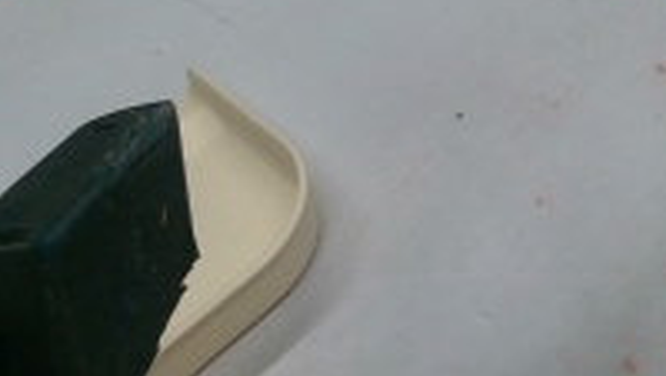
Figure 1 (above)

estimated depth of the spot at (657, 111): 202 mm.
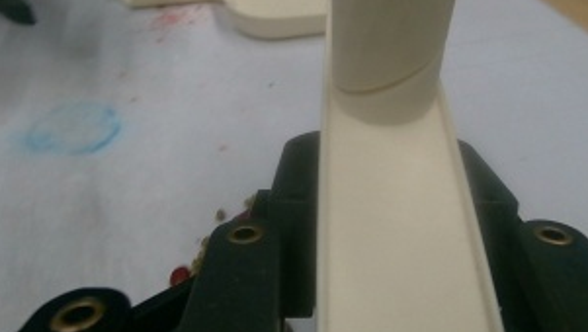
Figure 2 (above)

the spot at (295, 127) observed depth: 251 mm.
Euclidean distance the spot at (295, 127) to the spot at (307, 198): 169 mm.
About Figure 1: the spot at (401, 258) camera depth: 199 mm.
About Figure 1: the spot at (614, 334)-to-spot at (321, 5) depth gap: 126 mm.
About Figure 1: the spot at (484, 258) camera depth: 190 mm.
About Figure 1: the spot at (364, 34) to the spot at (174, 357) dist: 140 mm.
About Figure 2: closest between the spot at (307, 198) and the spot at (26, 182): The spot at (307, 198).
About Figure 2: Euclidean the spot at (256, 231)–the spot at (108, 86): 239 mm.
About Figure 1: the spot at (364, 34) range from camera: 269 mm.
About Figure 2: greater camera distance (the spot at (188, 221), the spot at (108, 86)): The spot at (108, 86).
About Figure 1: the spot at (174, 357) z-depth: 185 mm.
